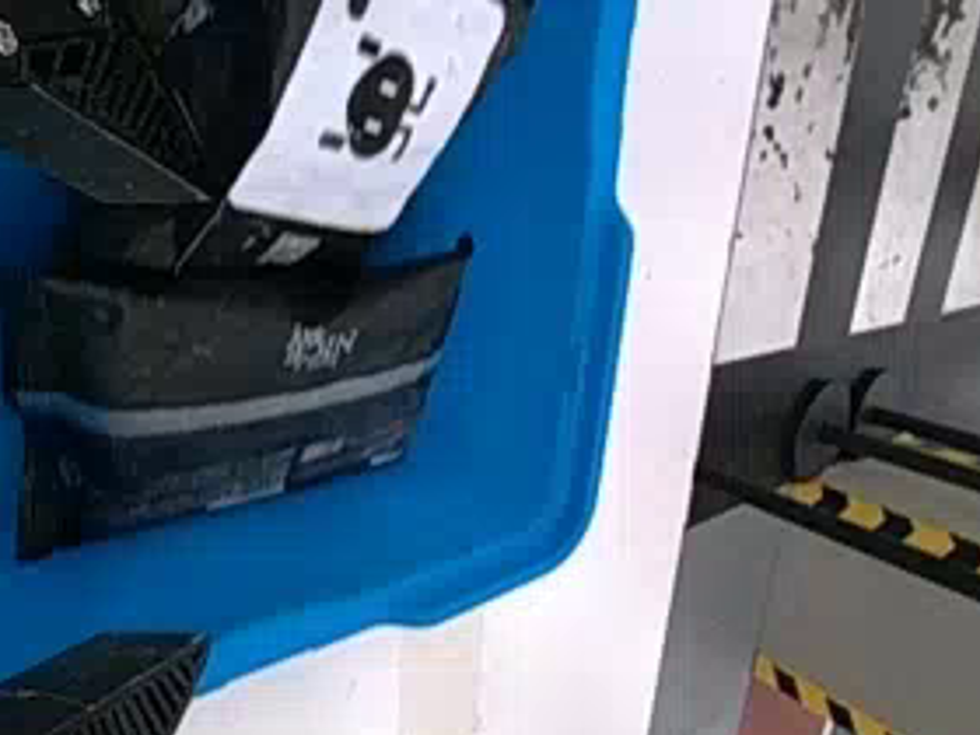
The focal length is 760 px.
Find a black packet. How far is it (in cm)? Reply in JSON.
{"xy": [211, 393], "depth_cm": 19.7}
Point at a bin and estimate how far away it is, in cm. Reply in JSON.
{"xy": [390, 547], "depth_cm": 24.1}
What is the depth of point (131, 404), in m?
0.18
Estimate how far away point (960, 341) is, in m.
3.01
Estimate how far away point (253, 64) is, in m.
0.17
